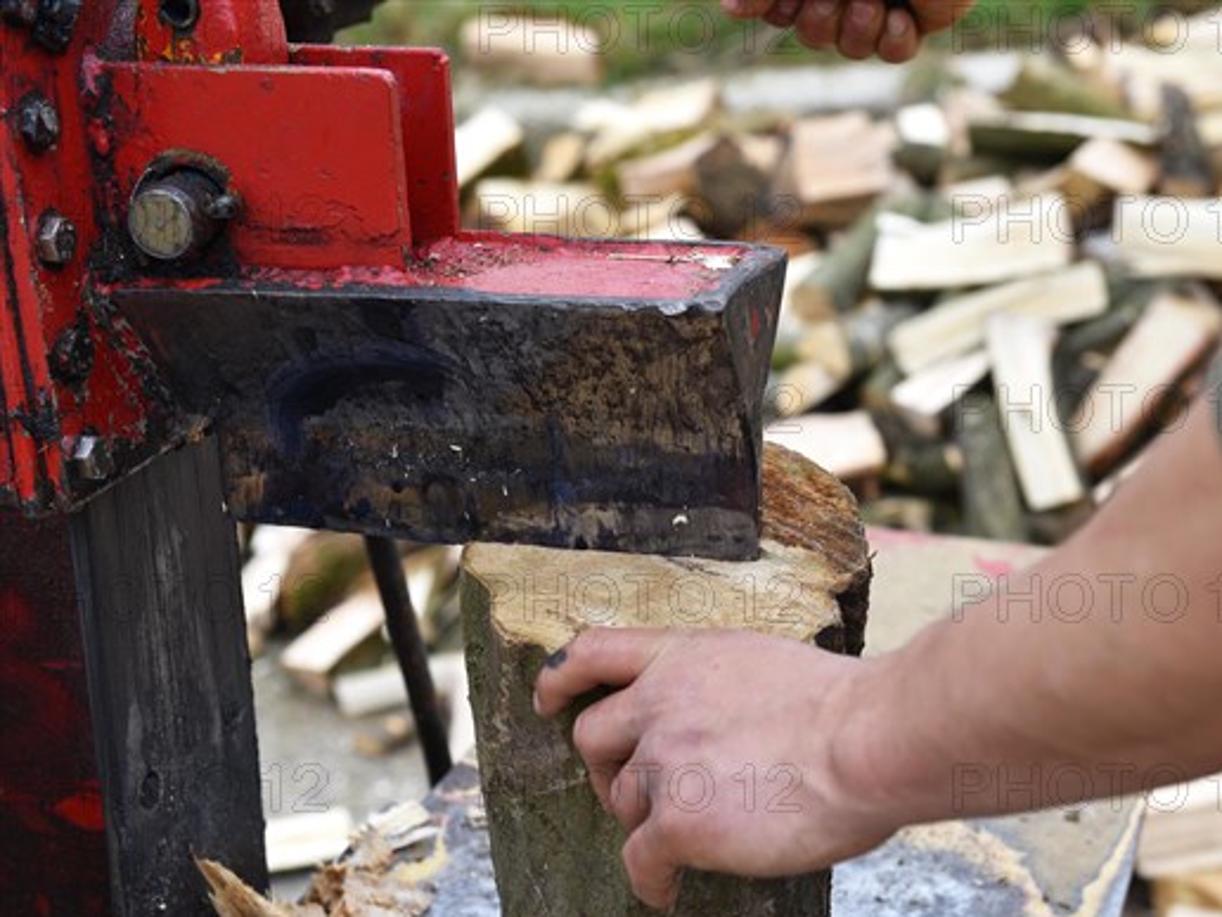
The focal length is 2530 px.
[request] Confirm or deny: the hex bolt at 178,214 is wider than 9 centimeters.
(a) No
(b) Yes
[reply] a
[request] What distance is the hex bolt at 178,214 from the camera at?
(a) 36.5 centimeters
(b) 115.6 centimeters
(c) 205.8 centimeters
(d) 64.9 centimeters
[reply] b
